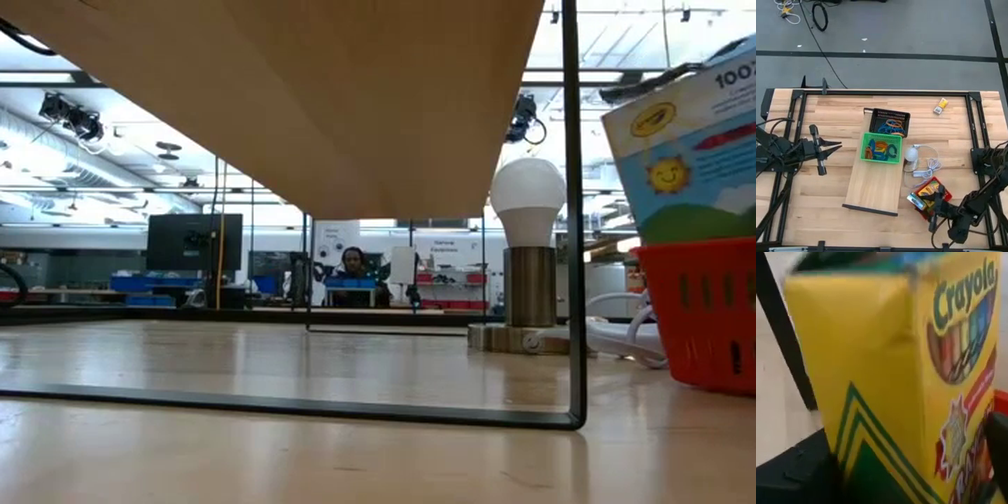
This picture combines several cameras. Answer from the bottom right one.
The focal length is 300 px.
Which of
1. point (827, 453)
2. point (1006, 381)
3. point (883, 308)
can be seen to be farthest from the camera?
point (1006, 381)

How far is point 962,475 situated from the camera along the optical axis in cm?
8.5

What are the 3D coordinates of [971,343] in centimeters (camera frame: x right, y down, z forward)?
(2.3, -0.9, 7.5)

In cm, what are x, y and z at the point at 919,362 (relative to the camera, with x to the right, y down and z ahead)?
(0.7, -0.3, 5.6)

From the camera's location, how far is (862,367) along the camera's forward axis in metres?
0.061

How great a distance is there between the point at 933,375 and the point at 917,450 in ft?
0.057

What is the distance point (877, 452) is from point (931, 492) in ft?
0.054

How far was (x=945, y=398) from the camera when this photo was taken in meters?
0.067

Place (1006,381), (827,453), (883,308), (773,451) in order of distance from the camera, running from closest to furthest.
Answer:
(883,308) → (827,453) → (773,451) → (1006,381)

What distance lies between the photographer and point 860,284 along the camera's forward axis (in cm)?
5.2

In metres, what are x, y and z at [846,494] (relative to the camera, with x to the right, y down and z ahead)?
(-0.010, 0.033, 0.084)

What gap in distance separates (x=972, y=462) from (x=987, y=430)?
1.4 centimetres

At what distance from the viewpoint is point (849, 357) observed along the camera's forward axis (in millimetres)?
61

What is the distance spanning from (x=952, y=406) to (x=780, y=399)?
171 mm

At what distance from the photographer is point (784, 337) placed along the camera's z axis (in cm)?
17.2

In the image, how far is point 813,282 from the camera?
5.6 centimetres

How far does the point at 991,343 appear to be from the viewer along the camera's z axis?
89 mm

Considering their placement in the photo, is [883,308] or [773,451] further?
[773,451]

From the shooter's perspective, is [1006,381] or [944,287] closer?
[944,287]

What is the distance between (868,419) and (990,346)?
0.152 feet

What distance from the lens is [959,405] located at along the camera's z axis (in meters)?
0.075

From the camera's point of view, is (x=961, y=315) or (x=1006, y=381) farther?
(x=1006, y=381)
